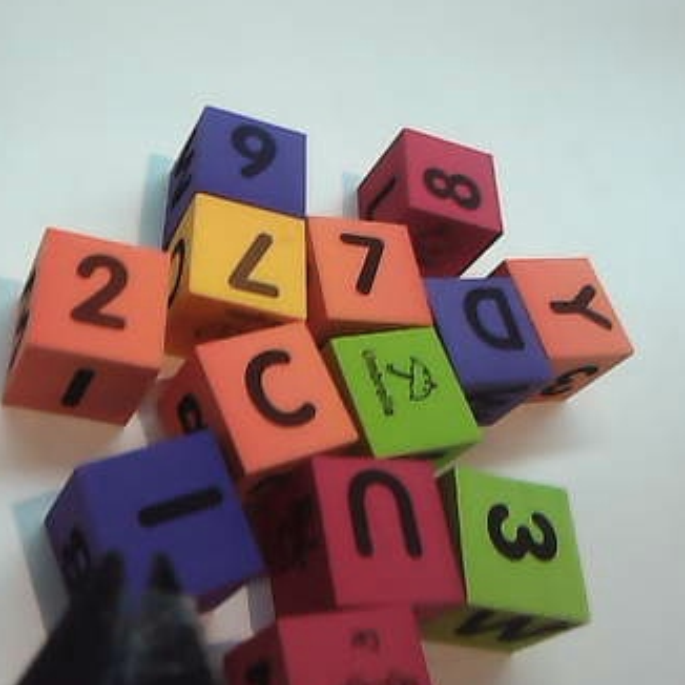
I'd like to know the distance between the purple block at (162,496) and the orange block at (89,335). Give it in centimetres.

6.3cm

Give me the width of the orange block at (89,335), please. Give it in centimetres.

5.2cm

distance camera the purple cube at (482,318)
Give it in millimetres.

413mm

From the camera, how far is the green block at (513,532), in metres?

0.354m

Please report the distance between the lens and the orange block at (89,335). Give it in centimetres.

34.0cm

